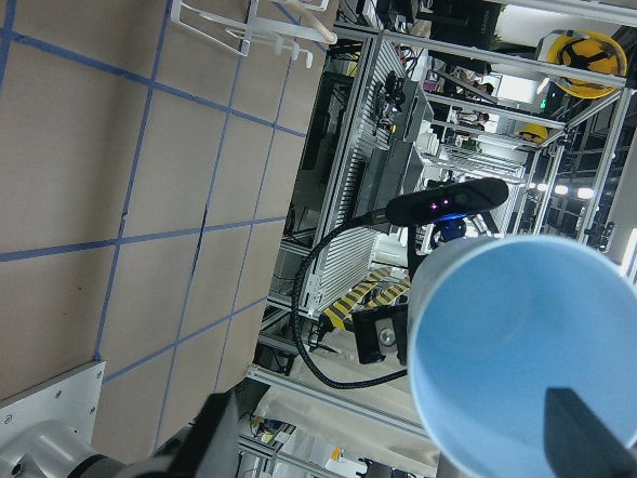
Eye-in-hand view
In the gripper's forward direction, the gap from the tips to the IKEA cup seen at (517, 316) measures 127 mm.
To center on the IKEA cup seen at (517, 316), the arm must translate right.
